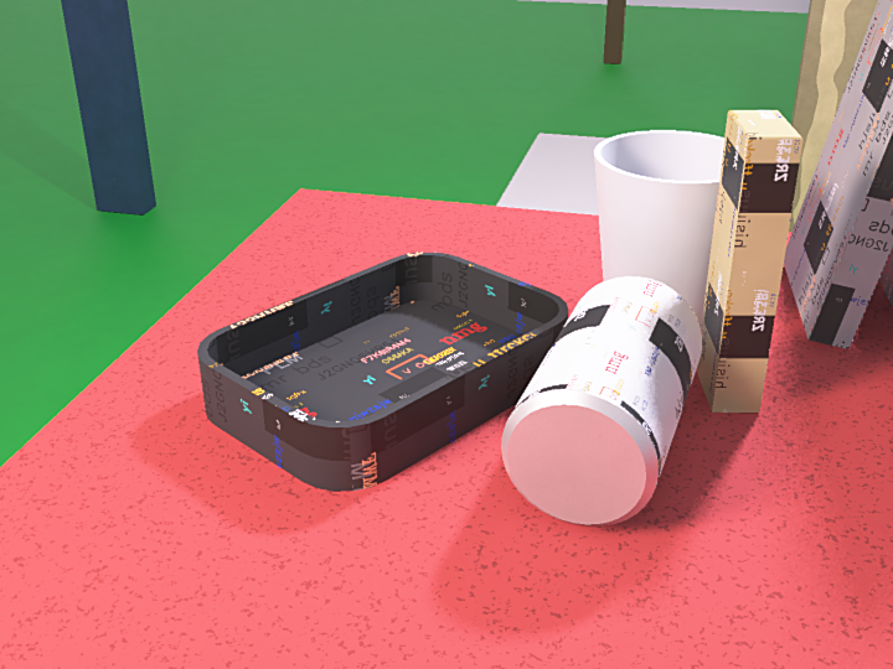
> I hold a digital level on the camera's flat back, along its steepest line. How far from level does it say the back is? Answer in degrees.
62
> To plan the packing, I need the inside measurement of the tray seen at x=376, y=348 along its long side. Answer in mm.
165
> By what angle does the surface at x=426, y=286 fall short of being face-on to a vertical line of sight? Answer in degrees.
90
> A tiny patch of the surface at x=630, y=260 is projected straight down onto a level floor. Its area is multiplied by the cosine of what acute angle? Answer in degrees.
83
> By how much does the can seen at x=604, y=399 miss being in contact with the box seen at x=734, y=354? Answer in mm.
7
